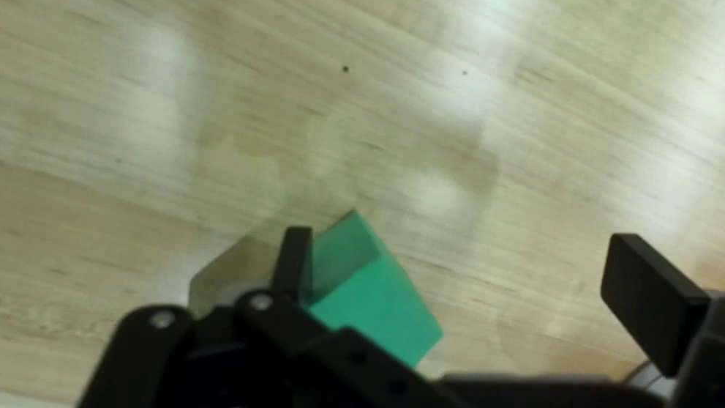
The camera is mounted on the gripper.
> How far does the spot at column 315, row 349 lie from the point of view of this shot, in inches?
about 3.6 in
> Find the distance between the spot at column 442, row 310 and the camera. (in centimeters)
about 20.9 cm
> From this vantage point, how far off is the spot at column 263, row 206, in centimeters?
about 17.8 cm
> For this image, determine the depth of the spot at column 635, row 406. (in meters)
about 0.090 m
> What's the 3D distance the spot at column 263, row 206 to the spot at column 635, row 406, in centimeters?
about 12.2 cm
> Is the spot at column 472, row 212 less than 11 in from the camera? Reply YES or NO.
YES
